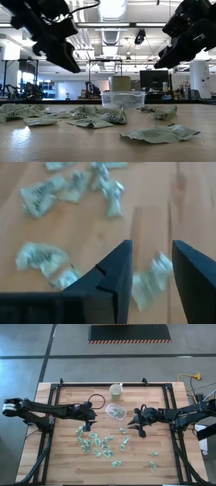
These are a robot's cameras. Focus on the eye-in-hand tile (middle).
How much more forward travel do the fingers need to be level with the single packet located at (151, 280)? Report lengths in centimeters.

6.8

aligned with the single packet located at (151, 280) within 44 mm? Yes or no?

no

